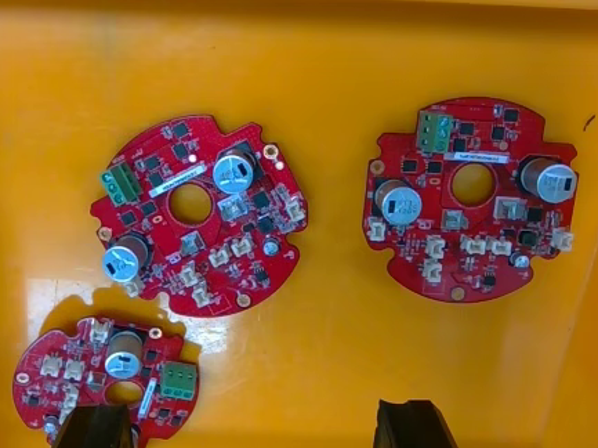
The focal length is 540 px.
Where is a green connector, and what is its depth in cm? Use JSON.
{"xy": [181, 380], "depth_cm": 26.5}
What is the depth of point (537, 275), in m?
0.253
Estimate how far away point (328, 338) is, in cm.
26.8
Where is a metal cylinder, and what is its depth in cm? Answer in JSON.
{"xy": [553, 181], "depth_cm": 21.5}
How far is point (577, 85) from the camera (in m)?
0.223
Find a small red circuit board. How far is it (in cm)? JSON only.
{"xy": [71, 372], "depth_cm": 25.7}
